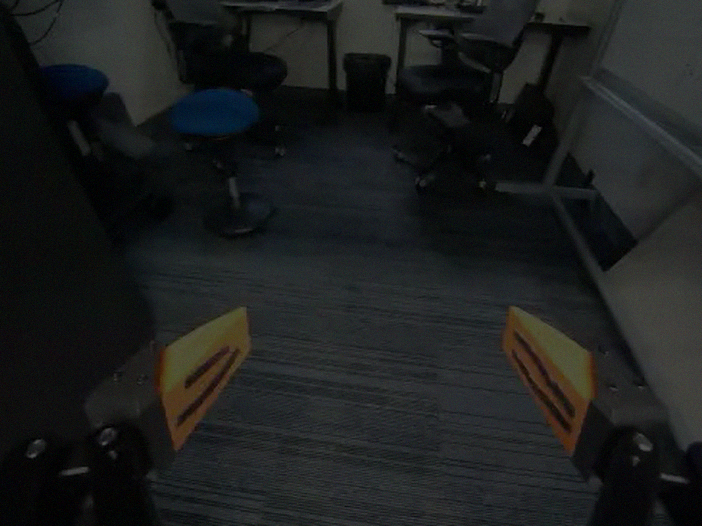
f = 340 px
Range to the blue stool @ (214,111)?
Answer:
1.31 meters
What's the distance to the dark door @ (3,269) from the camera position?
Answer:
0.56 meters
